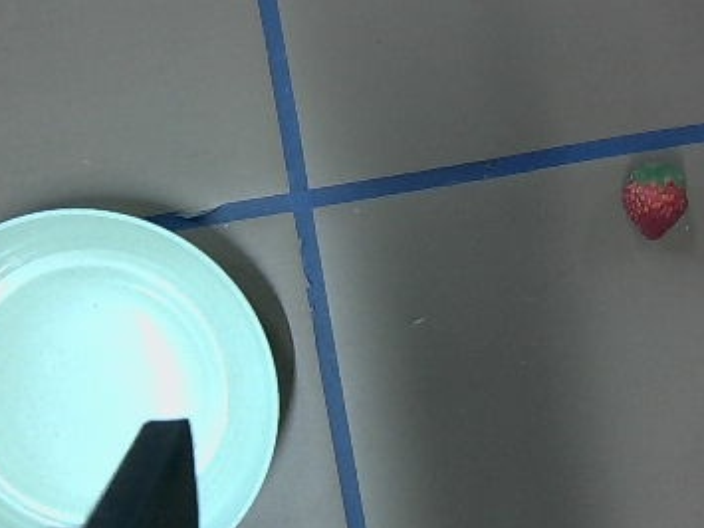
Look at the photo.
Q1. Would moving the gripper 200 mm in its pointing direction leave it still before the plate at pixel x=78, y=326? Yes or no?
A1. yes

Q2. Which way must you shift to be aligned with the plate at pixel x=78, y=326: left or right?
A2. left

